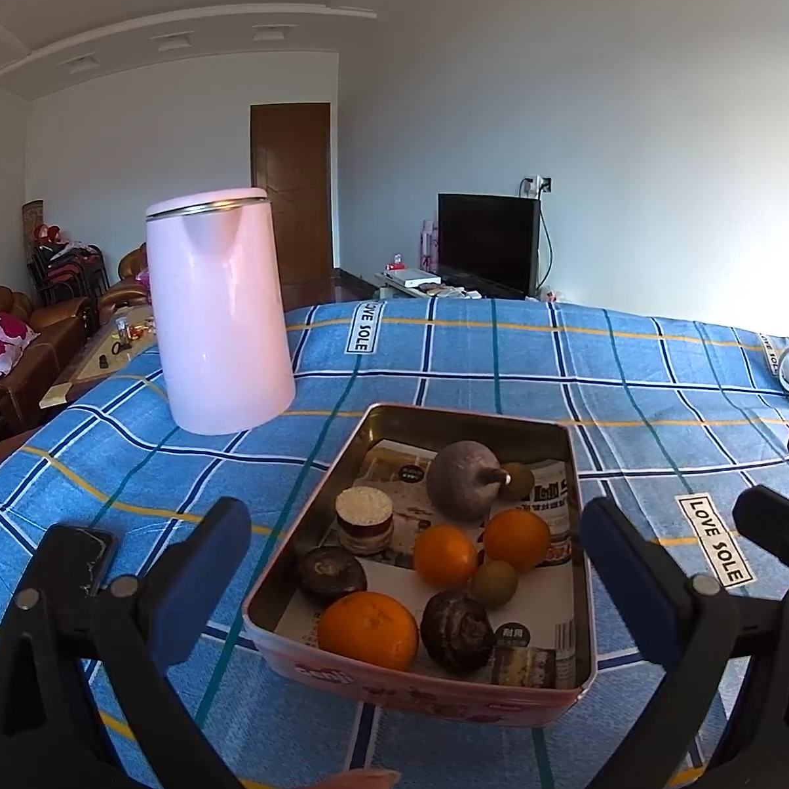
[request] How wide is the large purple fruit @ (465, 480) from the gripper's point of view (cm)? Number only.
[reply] 4.6
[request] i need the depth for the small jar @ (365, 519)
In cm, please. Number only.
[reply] 21.7
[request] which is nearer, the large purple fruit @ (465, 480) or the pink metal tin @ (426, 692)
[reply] pink metal tin
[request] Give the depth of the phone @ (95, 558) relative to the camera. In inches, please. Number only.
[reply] 7.3
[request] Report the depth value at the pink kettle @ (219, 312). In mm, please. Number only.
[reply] 307
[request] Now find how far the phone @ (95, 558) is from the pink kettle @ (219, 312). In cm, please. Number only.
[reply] 22.0
